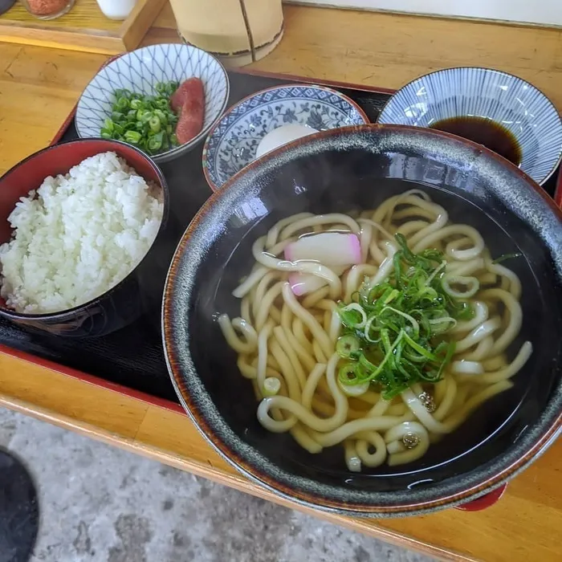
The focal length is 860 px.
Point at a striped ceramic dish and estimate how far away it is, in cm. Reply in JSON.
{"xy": [144, 83], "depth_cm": 60.2}
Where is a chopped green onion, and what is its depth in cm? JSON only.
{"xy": [402, 324], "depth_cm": 42.6}
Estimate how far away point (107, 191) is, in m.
0.526
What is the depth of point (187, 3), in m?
0.566
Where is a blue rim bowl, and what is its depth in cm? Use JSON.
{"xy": [267, 118], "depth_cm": 56.3}
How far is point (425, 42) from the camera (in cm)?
60.0
